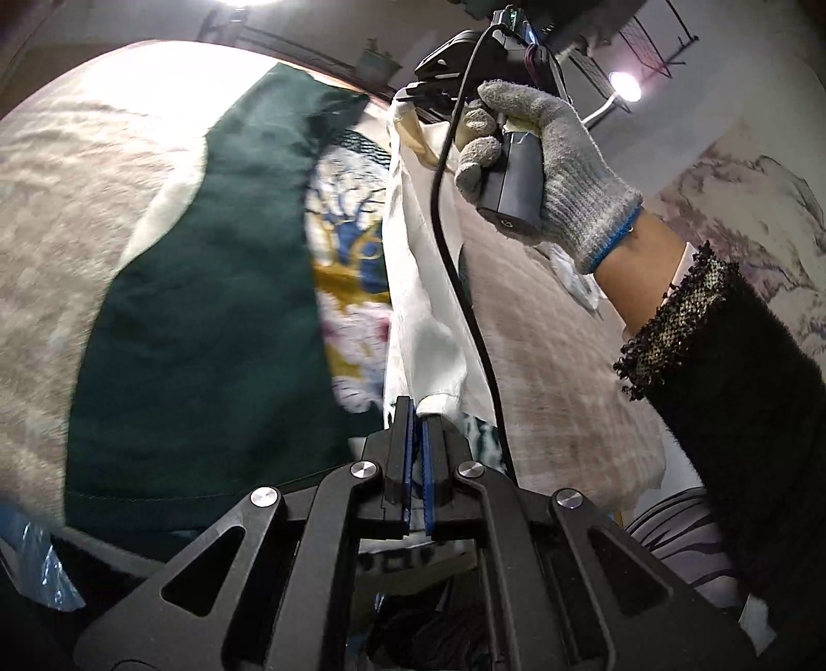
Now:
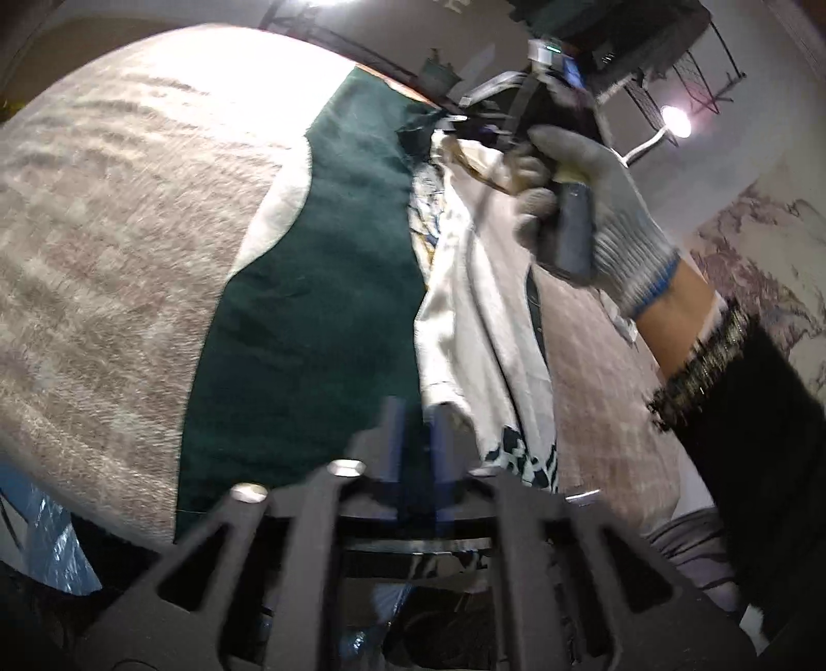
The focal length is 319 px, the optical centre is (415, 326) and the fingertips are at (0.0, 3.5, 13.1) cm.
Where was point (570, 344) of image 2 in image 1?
[510, 315]
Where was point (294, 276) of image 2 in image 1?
[171, 270]
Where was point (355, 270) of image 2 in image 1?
[235, 258]
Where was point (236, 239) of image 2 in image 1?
[126, 242]
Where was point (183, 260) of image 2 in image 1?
[81, 269]
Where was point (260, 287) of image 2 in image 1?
[137, 284]
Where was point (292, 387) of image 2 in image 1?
[157, 375]
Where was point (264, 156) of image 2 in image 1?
[163, 161]
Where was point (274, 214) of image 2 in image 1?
[161, 213]
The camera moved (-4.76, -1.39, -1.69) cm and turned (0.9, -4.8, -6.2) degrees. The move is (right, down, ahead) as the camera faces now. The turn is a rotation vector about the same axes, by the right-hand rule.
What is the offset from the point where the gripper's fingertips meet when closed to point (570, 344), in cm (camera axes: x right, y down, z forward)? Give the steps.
Match in image 1: (510, 315)
Lens distortion: too large to triangulate
Depth by eye ≈ 31.1 cm
Right of the camera ≈ 16.6 cm
Down from the camera ≈ 1.9 cm
Offset = (right, down, depth) − fingertips = (16.6, 1.9, 31.1) − (0.0, 3.5, 13.1) = (16.6, -1.6, 18.0) cm
Is that point where the fingertips would close? no
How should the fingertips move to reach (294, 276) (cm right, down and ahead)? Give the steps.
Match in image 1: (171, 270)
Lens distortion: too large to triangulate
Depth by eye ≈ 15.4 cm
Right of the camera ≈ -6.2 cm
Down from the camera ≈ -2.6 cm
Offset = (right, down, depth) − fingertips = (-6.2, -2.6, 15.4) − (0.0, 3.5, 13.1) = (-6.2, -6.1, 2.3) cm
Is that point where the fingertips would close? no
